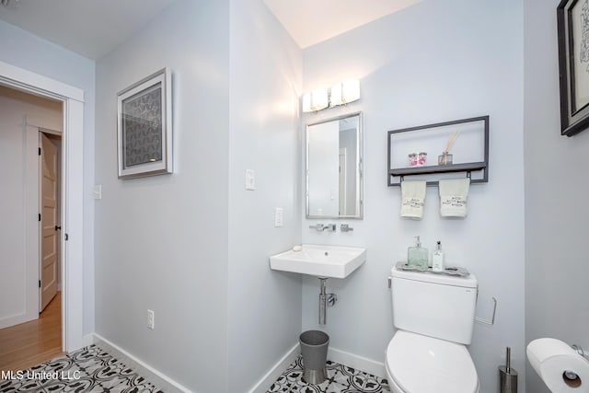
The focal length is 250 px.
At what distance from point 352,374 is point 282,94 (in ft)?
6.80

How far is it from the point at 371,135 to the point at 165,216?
4.98 feet

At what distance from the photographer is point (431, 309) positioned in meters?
1.39

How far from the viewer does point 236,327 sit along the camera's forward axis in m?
1.38

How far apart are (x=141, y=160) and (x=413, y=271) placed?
76.2 inches

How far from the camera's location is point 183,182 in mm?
1525

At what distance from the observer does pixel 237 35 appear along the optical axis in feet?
4.60

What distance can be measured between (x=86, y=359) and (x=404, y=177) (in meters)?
2.72

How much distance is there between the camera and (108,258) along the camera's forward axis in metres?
2.03

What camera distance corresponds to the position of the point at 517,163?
1373 mm

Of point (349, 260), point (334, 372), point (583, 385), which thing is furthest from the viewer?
point (334, 372)

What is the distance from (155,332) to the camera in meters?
1.66

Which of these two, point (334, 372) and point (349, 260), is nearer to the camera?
point (349, 260)

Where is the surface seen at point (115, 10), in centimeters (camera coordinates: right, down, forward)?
(-118, -123, 164)

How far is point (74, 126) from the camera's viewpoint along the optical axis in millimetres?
2074

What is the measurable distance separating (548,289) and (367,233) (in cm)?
92

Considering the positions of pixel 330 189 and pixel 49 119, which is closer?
pixel 330 189

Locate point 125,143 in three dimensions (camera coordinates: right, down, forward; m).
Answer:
(-1.27, -0.40, 1.87)

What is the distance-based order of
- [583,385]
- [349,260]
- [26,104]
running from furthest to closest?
1. [26,104]
2. [349,260]
3. [583,385]

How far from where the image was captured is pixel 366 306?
1783 millimetres

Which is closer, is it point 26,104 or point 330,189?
point 330,189

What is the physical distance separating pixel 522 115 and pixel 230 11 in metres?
1.70

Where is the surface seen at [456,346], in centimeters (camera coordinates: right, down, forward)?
(83, 77, 127)
